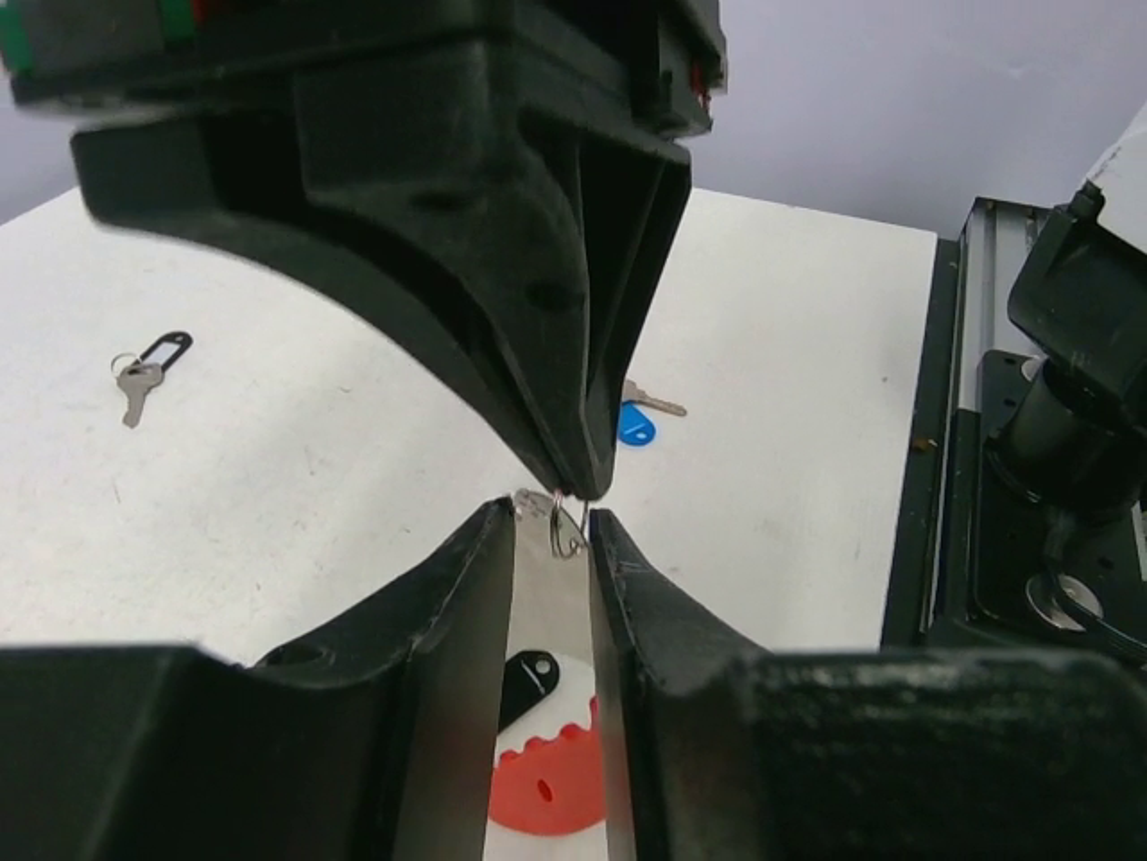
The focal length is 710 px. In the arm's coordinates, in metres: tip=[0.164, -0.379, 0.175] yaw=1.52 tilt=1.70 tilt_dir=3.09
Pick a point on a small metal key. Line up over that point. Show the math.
Small metal key: pixel (137, 381)
Going straight down, the gripper lands at: (546, 519)
Gap right in the picture ≈ -0.262 m
Gap up in the picture ≈ 0.234 m
Picture right, in the arm's axes = (cos(yaw), sin(yaw)) = (cos(1.52), sin(1.52)) = (0.051, 0.999)
Picture up, in the arm's axes = (-sin(yaw), cos(yaw)) = (-0.999, 0.051)
Move = gap right × picture right + gap up × picture up = -0.262 × (0.051, 0.999) + 0.234 × (-0.999, 0.051) = (-0.247, -0.250) m
Goal = tip + move = (0.164, -0.379) + (-0.247, -0.250) = (-0.083, -0.629) m
Length of the move = √((-0.247)² + (-0.250)²) = 0.351 m
Lined up already (within 0.02 m)? 0.351 ≥ 0.02, so no
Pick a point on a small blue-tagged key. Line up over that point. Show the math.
Small blue-tagged key: pixel (635, 429)
Going straight down, the gripper lands at: (546, 519)
Gap right in the picture ≈ 0.038 m
Gap up in the picture ≈ 0.194 m
Picture right, in the arm's axes = (cos(yaw), sin(yaw)) = (cos(1.52), sin(1.52)) = (0.051, 0.999)
Picture up, in the arm's axes = (-sin(yaw), cos(yaw)) = (-0.999, 0.051)
Move = gap right × picture right + gap up × picture up = 0.038 × (0.051, 0.999) + 0.194 × (-0.999, 0.051) = (-0.192, 0.048) m
Goal = tip + move = (0.164, -0.379) + (-0.192, 0.048) = (-0.028, -0.331) m
Length of the move = √((-0.192)² + 0.048²) = 0.198 m
Lined up already (within 0.02 m)? 0.198 ≥ 0.02, so no
